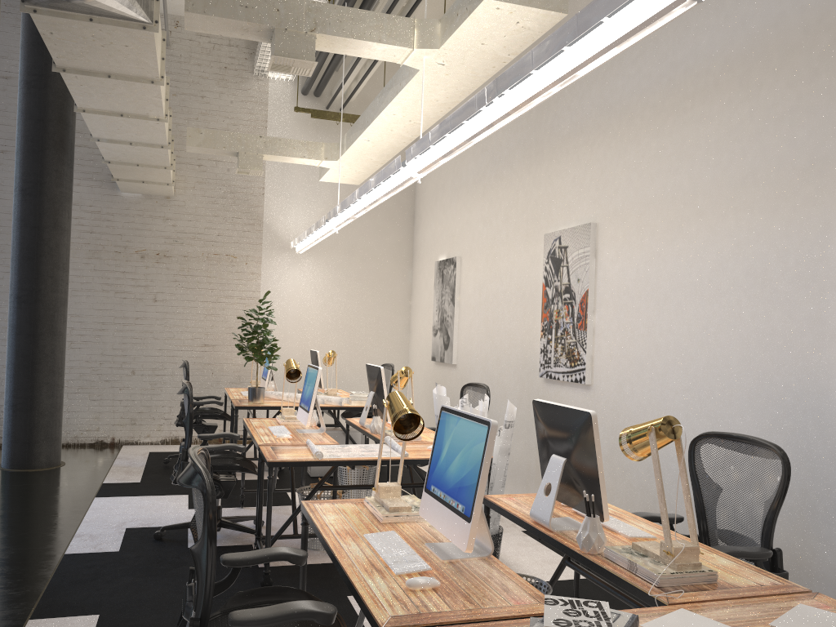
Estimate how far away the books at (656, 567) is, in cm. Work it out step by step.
Edges: (603, 552), (716, 582)
Physical span: about 38.7 cm
Span in the image = sqrt((716 - 603)^2 + (582 - 552)^2) = 117 px
Focal length: about 720 px
Distance = focal length * physical span / span in the image = 720 * 38.7 / 117 = 238.2 cm
